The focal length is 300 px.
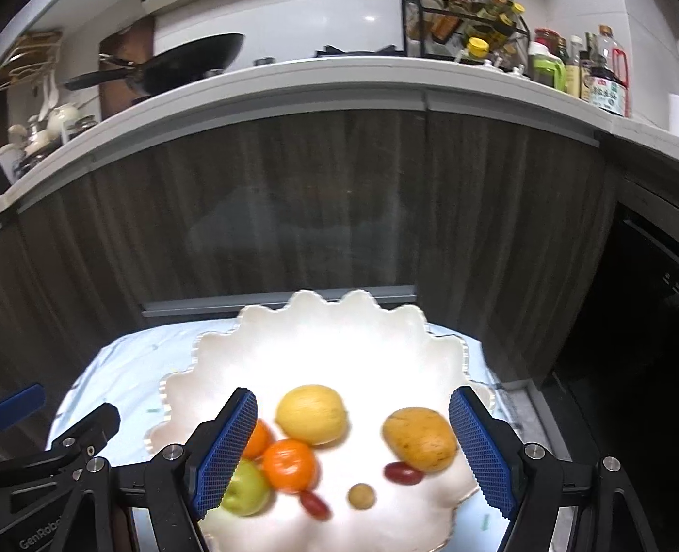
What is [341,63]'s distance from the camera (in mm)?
324

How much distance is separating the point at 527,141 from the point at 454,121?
0.135 m

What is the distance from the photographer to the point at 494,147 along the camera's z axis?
397mm

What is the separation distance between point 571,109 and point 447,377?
472 mm

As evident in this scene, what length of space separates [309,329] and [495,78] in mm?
431

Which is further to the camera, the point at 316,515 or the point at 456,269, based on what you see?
the point at 456,269

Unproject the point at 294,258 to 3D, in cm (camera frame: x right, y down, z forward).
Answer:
(-7.6, -3.1, 50.8)

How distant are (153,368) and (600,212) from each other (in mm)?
817

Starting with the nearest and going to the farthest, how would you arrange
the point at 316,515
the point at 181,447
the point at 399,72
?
the point at 181,447
the point at 316,515
the point at 399,72

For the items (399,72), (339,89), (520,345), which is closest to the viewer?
(399,72)

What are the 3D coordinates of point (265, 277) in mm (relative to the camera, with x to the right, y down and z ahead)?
(-133, 1, 525)

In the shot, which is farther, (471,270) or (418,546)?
(471,270)

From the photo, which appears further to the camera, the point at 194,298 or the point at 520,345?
the point at 520,345

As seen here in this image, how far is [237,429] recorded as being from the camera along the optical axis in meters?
0.087

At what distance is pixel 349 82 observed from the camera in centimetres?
34.6

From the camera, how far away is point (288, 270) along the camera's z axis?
52.0 cm

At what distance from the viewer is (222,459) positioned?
0.073 metres

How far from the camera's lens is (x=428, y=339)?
10.85 inches

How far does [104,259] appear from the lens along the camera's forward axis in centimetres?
48.9

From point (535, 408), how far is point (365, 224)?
74.6 centimetres

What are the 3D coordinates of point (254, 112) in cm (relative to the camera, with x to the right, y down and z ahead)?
(-12.4, -24.0, 37.8)

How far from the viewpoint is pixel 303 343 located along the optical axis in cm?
32.1

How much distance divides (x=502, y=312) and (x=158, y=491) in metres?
0.650
